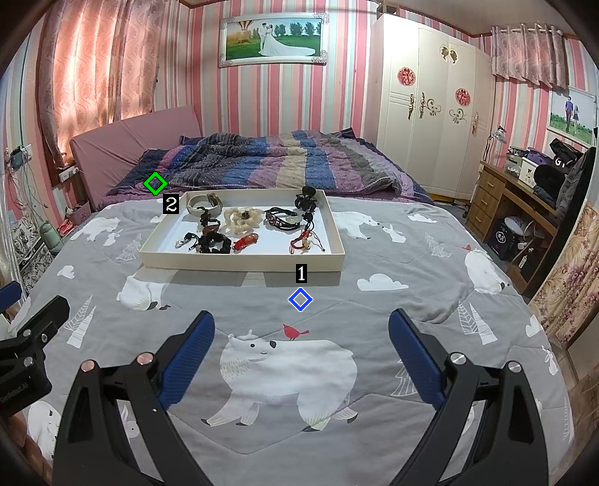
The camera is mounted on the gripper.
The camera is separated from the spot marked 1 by 0.303 m.
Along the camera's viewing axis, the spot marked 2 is 1.283 m out.
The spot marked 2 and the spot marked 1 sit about 1.462 m from each other.
